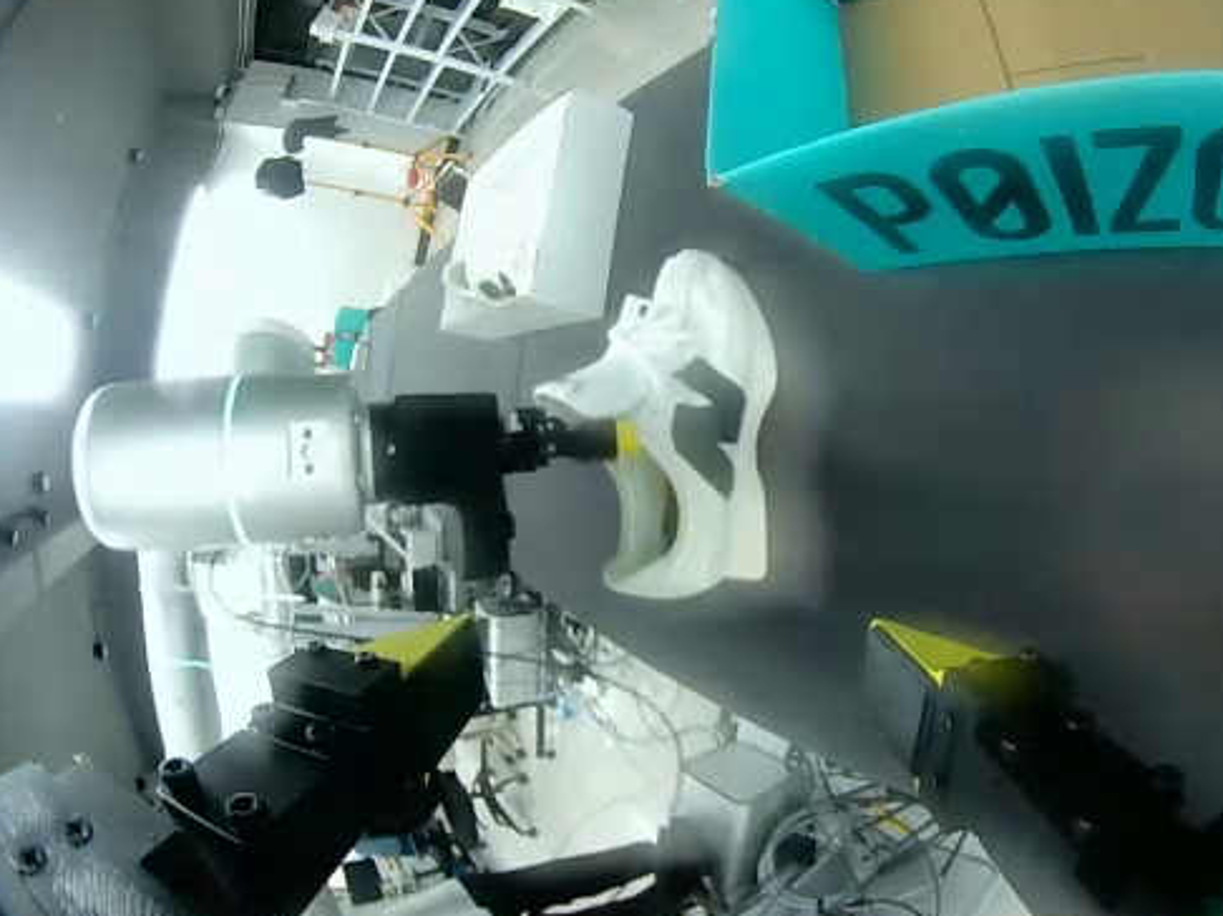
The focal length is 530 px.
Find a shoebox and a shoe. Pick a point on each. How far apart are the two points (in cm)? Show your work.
Shoebox: at (1002, 114), depth ≈ 14.8 cm
Shoe: at (683, 373), depth ≈ 39.9 cm
Difference in the image plane ≈ 14.4 cm
Depth difference = 39.9 − 14.8 = 25.1 cm
Distance = √(difference in the image plane² + depth difference²) = √(14.4² + 25.1²) = 28.9 cm
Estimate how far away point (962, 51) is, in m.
0.276
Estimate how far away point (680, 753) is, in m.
1.542
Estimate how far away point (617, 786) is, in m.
1.811
